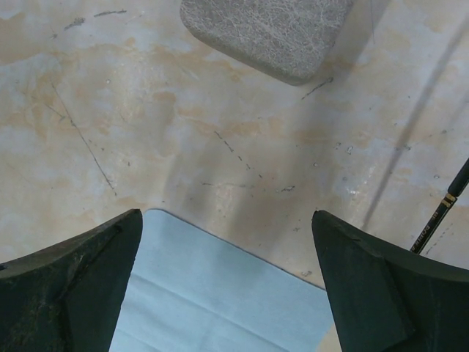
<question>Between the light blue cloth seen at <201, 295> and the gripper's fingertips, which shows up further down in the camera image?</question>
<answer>the light blue cloth seen at <201, 295></answer>
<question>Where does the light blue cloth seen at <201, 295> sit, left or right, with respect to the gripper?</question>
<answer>left</answer>
